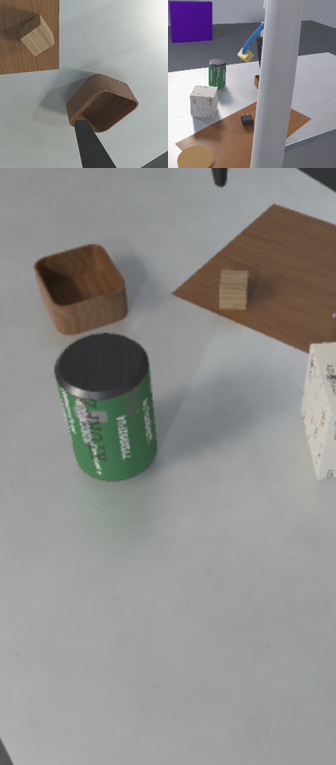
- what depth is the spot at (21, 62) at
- 0.248 metres.
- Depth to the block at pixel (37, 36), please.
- 0.199 metres.
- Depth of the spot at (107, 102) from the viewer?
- 0.344 metres.
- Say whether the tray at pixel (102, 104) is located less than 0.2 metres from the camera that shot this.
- No.
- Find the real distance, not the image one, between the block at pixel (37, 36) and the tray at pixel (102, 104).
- 0.190 metres.
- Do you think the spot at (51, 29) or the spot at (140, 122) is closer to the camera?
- The spot at (51, 29).
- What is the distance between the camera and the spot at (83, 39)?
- 0.250 metres.
